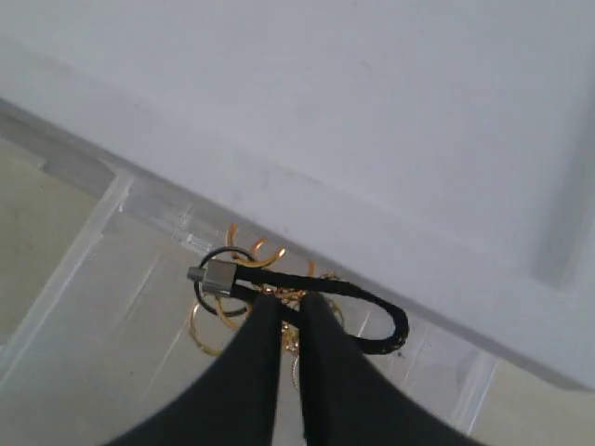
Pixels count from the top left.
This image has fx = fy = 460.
Could you check if the spot at pixel <39, 91> is closer to the camera than 30 cm? Yes.
Could you check if the spot at pixel <85, 264> is closer to the camera than 19 cm? No.
Could you check if the spot at pixel <124, 360> is closer to the camera than 20 cm? No.
